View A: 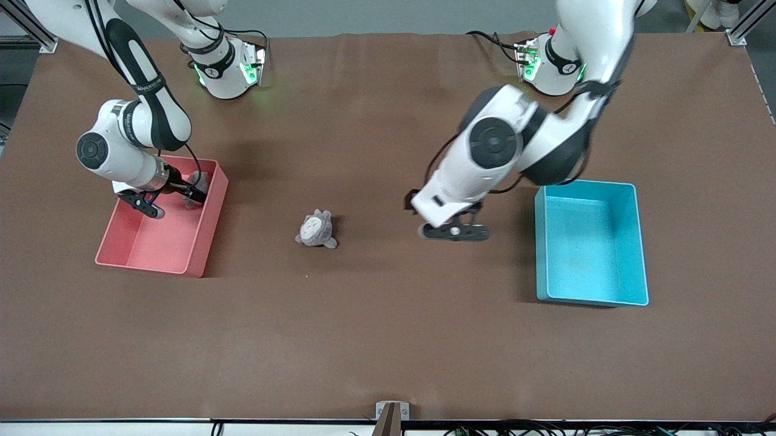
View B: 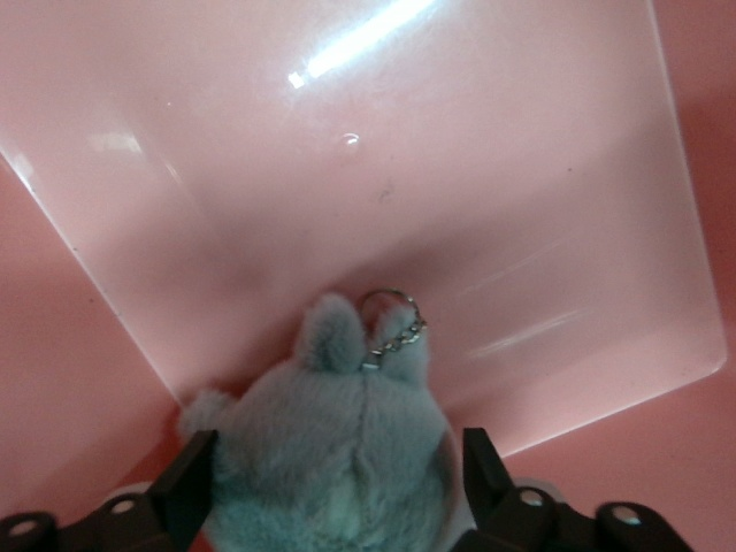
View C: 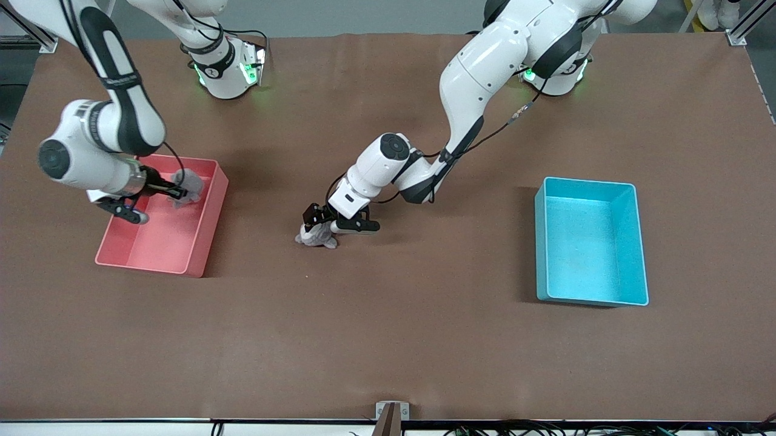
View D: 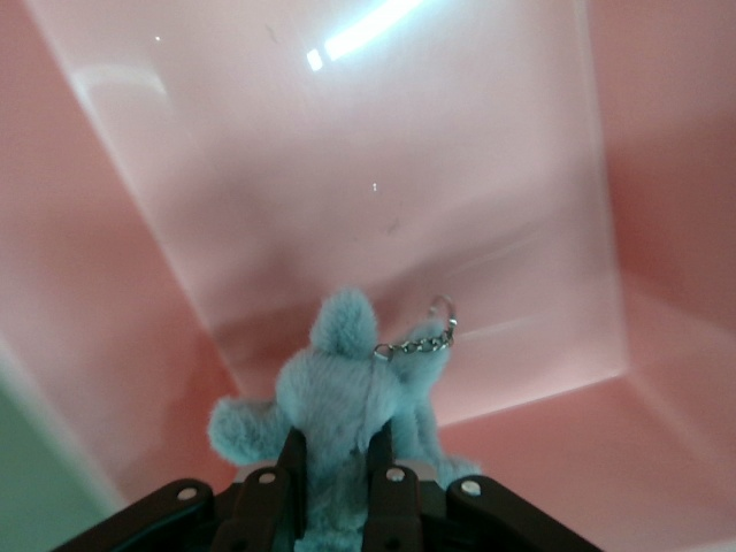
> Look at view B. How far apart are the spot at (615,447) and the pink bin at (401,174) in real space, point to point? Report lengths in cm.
14.6cm
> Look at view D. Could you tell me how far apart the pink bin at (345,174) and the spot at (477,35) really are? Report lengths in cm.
8.4cm
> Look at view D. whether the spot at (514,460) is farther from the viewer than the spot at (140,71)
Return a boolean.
True
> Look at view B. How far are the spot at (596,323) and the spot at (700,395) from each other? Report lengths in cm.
5.9cm
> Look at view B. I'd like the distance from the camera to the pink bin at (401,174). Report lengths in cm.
15.9cm
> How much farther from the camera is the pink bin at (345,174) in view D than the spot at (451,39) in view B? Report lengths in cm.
6.7cm
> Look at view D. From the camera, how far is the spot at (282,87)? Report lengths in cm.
19.7cm
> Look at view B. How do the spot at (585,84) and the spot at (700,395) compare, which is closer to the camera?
The spot at (585,84)
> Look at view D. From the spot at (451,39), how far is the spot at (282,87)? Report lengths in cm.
7.7cm
